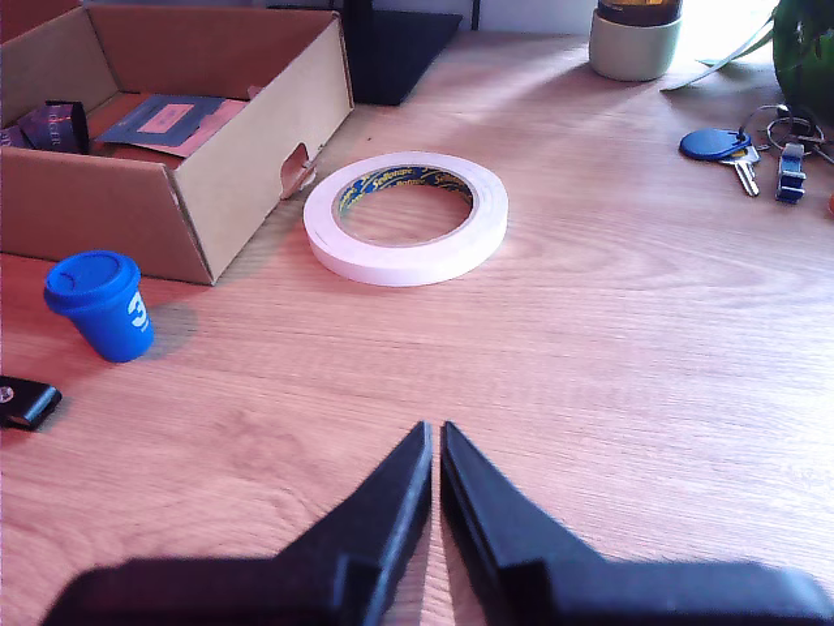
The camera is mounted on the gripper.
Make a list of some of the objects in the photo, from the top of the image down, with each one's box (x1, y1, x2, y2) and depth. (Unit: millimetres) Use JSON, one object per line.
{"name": "black plastic part", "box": [343, 0, 463, 106], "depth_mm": 490}
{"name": "cardboard box", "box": [0, 5, 353, 284], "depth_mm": 273}
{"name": "dark blue card", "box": [98, 95, 224, 147], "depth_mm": 428}
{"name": "bunch of keys", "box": [680, 129, 760, 197], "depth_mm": 363}
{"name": "white tape roll", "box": [304, 151, 508, 287], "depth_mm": 294}
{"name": "blue plastic cup", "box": [44, 250, 154, 363], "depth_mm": 237}
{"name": "black plastic part", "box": [0, 376, 63, 430], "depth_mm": 237}

